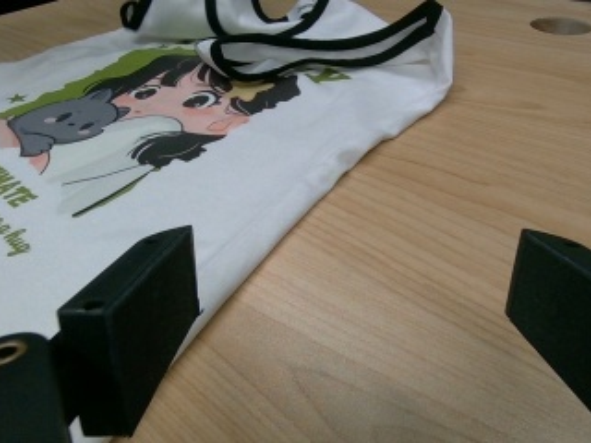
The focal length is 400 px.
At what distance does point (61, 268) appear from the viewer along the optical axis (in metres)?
0.17

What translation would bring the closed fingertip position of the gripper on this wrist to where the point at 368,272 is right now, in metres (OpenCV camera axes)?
(0.014, 0.014, 0.045)

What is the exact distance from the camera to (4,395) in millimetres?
51

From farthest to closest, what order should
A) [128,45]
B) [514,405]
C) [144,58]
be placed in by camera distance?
[128,45]
[144,58]
[514,405]

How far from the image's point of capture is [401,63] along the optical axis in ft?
0.97

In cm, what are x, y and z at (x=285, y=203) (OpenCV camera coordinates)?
(-0.4, -0.8, 18.7)

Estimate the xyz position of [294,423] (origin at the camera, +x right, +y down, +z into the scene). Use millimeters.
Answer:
(0, 59, 118)

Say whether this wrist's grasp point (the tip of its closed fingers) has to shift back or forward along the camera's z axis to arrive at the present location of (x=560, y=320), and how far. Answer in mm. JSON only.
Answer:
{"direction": "back", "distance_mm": 32}

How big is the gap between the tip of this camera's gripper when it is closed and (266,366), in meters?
0.05

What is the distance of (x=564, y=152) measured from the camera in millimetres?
205

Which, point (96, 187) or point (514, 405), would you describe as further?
point (96, 187)

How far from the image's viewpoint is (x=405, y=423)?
0.376 ft

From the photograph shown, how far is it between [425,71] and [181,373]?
0.26 m

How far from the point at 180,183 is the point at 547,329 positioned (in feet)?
0.57

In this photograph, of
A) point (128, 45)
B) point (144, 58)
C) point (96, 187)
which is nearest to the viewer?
point (96, 187)

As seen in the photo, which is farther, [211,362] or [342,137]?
[342,137]

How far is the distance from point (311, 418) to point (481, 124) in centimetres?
19.2

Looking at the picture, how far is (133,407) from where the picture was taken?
0.07 m

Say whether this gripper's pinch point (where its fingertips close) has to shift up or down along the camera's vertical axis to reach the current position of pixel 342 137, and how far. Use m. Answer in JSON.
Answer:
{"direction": "up", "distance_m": 0.053}

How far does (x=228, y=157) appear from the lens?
0.22 meters

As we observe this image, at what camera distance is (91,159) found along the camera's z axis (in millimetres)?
231

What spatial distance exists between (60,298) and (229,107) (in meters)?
0.16

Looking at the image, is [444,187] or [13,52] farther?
[13,52]

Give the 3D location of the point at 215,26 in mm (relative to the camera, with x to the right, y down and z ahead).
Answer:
(-64, -157, 325)

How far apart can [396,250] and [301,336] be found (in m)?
0.06

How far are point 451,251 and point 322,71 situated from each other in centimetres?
18.7

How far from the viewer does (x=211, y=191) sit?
201 millimetres
